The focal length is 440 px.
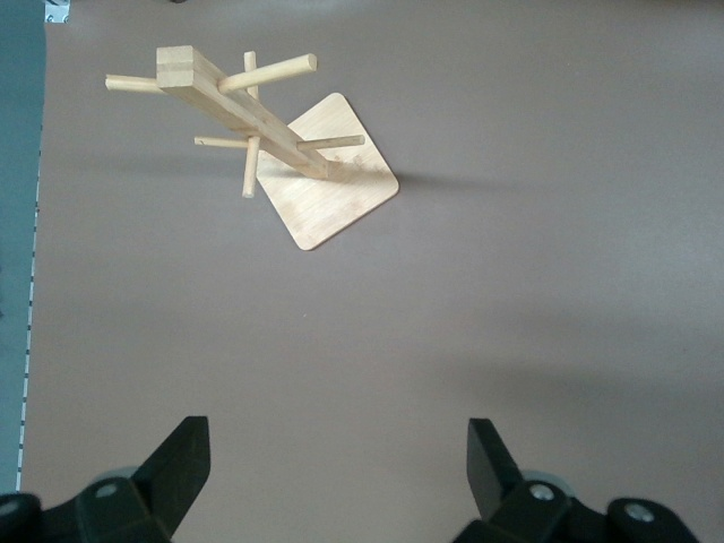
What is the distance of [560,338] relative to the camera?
1.820 feet

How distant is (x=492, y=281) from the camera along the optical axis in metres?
0.57

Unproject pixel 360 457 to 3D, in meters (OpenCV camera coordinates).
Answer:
(-0.007, 0.251, 0.606)

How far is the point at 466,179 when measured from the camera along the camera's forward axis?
0.57m

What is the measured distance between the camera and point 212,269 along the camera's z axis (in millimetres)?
633

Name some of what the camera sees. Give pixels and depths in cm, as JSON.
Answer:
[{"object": "wooden stand", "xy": [328, 171], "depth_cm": 58.5}]

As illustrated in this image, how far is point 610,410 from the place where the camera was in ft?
1.80

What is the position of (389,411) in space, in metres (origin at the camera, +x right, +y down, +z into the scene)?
(0.033, 0.183, 0.596)

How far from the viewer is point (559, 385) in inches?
21.92

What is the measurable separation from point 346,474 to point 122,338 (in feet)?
1.28

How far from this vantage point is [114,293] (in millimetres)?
662

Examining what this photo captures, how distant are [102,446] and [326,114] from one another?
60.6cm

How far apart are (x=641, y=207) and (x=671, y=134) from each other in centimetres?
9.3

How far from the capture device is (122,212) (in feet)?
2.15

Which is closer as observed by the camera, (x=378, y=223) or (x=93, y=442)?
(x=378, y=223)

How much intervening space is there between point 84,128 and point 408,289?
0.55 m

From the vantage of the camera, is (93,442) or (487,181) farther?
(93,442)
